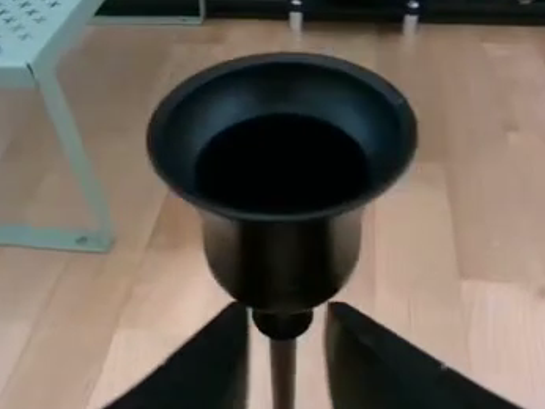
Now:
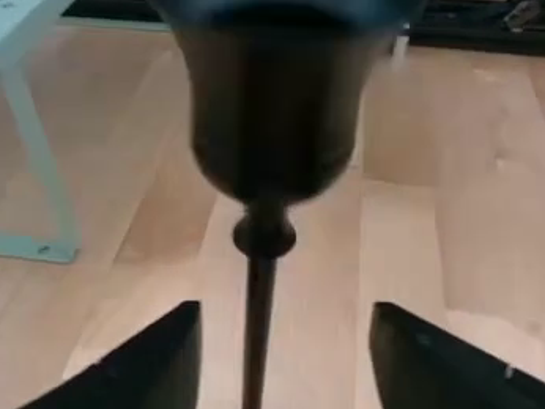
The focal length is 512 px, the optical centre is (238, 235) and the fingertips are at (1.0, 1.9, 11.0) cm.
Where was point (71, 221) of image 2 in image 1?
[105, 212]
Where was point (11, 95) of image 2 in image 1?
[49, 102]
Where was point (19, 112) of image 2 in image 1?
[57, 118]
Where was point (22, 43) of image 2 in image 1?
[57, 51]
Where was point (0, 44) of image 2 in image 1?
[39, 57]
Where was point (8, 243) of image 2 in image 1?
[48, 236]
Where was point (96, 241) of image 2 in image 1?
[129, 230]
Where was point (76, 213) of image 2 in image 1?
[110, 204]
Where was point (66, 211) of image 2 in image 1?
[101, 203]
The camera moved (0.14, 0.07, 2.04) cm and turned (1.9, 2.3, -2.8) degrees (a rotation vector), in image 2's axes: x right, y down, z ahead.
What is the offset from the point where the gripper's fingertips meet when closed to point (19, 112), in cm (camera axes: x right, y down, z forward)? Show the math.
Same point in image 1: (57, 118)
Lens distortion: small
Without the rotation = (57, 118) rotated by (-1.9, -2.3, 2.8) degrees = (41, 125)
Disparity in x = 41 - 19 = 22 px
Pixels from centre = 41 - 238 = -197 px
Depth = (focal length × move right - pixels from centre × move ahead) / disparity = (512 × 0.14 - (-197) × 2.04) / 22 = (71.68 - (-401.88)) / 22 = 473.56 / 22 = 21.5 cm
Right of the camera = (x - centre x) × depth / focal length = (19 - 238) × 21.5 / 512 = -9.2 cm
Down from the camera = (y - centre y) × depth / focal length = (112 - 235) × 21.5 / 512 = -5.2 cm
From the fingertips = (right, down, depth) - fingertips = (-9.2, -5.2, 21.5) - (1.0, 1.9, 11.0) = (-10.2, -7.1, 10.5) cm
Between the fingers? no
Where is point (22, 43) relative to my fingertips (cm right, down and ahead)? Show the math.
Same point in image 1: (57, 51)
Lens distortion: small
Without the rotation = (57, 51) rotated by (-1.9, -2.3, 2.8) degrees = (45, 58)
Disparity in x = 45 - 22 = 23 px
Pixels from centre = 45 - 238 = -193 px
Depth = (focal length × move right - pixels from centre × move ahead) / disparity = (512 × 0.14 - (-193) × 2.04) / 23 = (71.68 - (-393.72)) / 23 = 465.4 / 23 = 20.2 cm
Right of the camera = (x - centre x) × depth / focal length = (22 - 238) × 20.2 / 512 = -8.5 cm
Down from the camera = (y - centre y) × depth / focal length = (43 - 235) × 20.2 / 512 = -7.6 cm
From the fingertips = (right, down, depth) - fingertips = (-8.5, -7.6, 20.2) - (1.0, 1.9, 11.0) = (-9.5, -9.5, 9.2) cm
Between the fingers? no
